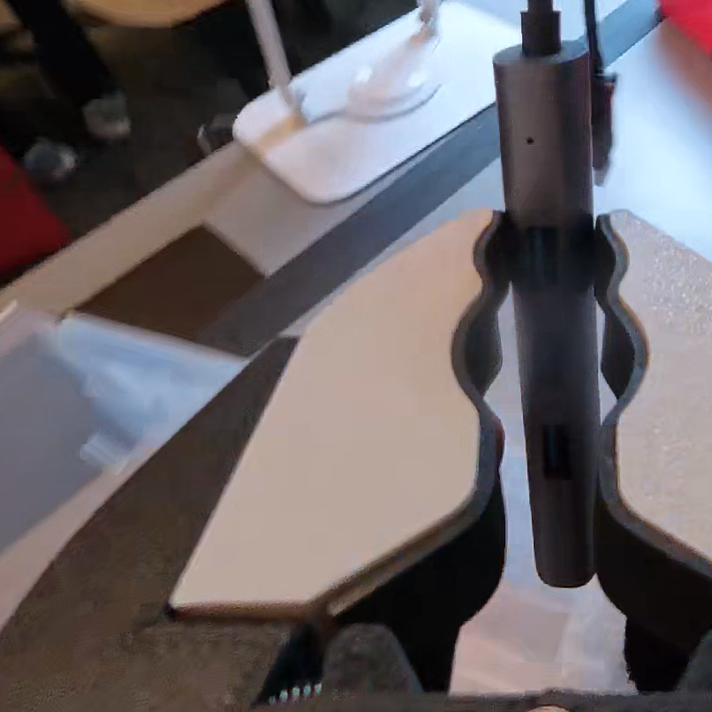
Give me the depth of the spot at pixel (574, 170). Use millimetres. Looks like 110mm.
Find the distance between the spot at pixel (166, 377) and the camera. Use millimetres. Its depth is about 346mm.
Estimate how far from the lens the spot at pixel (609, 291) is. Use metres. Approximately 0.10m.
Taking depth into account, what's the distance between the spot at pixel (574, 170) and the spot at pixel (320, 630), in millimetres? Best guess: 78mm.
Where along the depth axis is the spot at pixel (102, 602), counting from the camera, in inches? I'd estimate 3in.
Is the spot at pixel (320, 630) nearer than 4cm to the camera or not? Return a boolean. False
